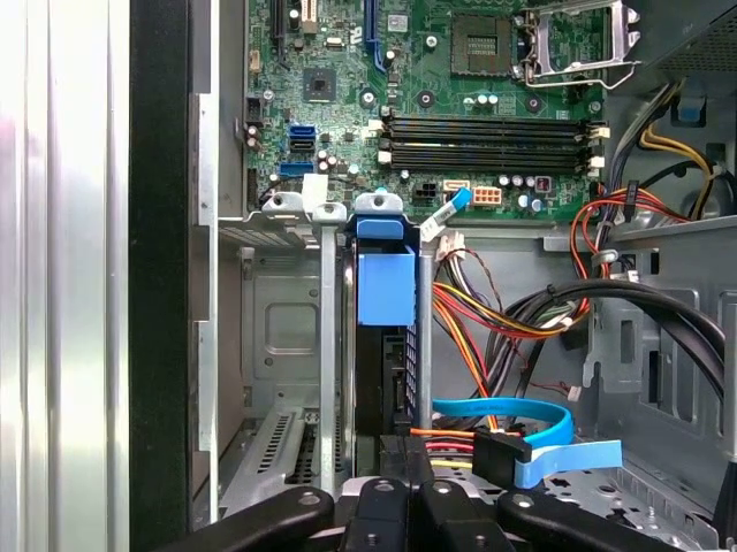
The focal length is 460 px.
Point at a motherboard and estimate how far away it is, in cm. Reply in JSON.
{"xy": [400, 97], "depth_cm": 30.8}
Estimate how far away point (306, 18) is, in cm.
29.0
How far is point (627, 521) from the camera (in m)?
0.208
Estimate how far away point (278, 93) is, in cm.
30.2
